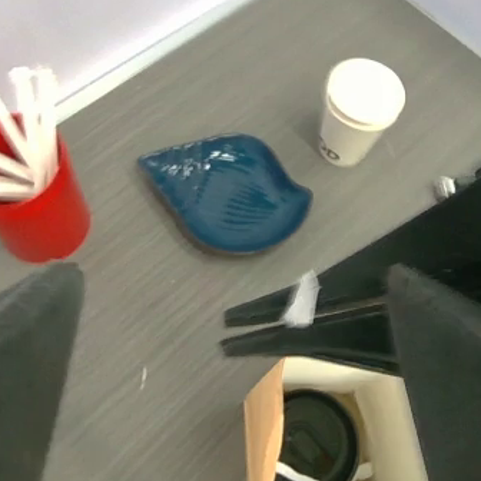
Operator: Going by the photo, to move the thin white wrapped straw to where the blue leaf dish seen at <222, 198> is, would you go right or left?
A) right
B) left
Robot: B
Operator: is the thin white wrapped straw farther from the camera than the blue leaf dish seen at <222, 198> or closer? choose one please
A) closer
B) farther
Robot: A
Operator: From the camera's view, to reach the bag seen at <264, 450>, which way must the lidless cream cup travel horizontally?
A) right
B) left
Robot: B
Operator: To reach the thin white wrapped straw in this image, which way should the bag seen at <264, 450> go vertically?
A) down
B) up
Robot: B
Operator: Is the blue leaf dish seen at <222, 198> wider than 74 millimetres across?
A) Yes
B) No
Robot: A
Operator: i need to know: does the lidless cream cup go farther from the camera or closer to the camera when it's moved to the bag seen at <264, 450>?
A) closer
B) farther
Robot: A
